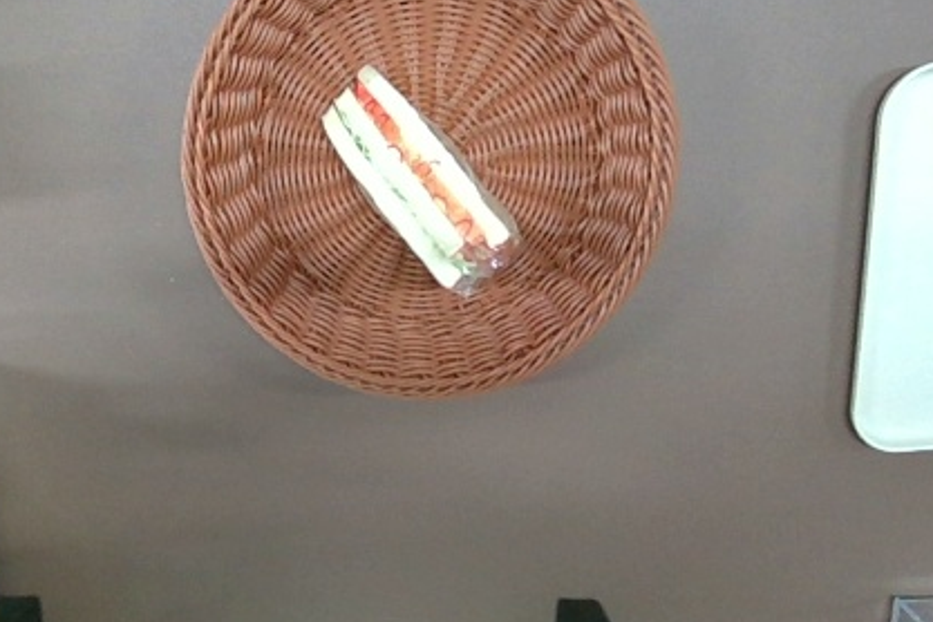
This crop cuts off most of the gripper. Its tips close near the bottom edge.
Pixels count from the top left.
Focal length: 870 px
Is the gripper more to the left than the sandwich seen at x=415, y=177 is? Yes.
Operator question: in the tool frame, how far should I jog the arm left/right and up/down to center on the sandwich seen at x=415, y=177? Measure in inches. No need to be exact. 2 right and 3 up
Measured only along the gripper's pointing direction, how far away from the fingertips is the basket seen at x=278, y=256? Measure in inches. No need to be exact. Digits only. 17
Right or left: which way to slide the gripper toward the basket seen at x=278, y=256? left
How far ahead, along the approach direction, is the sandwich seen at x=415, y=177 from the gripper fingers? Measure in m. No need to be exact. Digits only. 0.34
